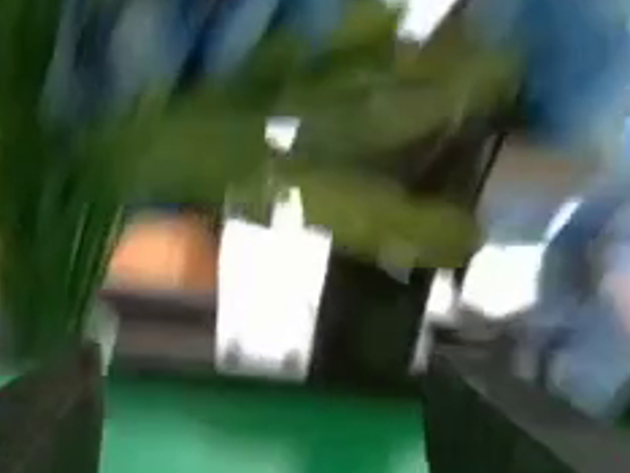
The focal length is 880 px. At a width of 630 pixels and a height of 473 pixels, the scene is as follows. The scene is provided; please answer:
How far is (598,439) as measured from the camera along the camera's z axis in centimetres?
8.0

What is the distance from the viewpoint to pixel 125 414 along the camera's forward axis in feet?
1.400

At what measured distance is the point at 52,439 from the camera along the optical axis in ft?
0.244

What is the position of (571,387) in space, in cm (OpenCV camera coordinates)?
(13.0, 7.8, 47.6)

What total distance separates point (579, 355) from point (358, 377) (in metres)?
0.123

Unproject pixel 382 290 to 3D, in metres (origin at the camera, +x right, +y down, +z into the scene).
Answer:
(0.032, 0.027, 0.457)

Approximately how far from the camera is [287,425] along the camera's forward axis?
441 millimetres

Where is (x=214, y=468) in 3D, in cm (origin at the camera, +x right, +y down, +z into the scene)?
(-4.8, 10.8, 40.6)

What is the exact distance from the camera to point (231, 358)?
0.453 meters

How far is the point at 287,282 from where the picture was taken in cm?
51.8

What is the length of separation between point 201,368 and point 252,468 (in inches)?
2.56

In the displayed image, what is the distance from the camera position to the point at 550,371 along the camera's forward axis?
0.484 m

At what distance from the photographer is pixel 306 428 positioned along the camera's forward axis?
441mm

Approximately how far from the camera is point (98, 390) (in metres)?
0.091
